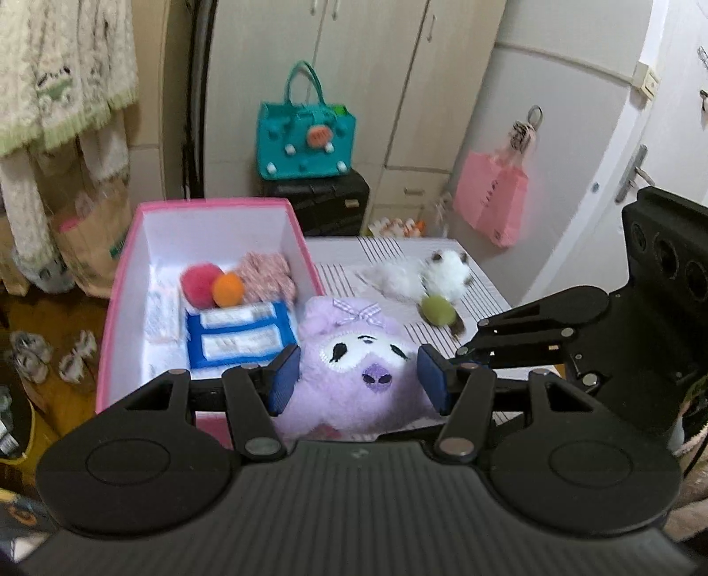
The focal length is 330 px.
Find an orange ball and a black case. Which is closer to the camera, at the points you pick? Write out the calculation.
Orange ball: pixel (228, 288), depth ~ 37.6 cm
Black case: pixel (328, 204), depth ~ 104.2 cm
Depths: 37.6 < 104.2
Answer: orange ball
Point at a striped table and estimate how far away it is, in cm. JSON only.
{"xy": [482, 284], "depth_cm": 58.4}
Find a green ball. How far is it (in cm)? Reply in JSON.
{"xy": [438, 310], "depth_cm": 46.3}
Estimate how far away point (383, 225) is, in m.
1.49
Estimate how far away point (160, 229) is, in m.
0.38
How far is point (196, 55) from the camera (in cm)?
92.6
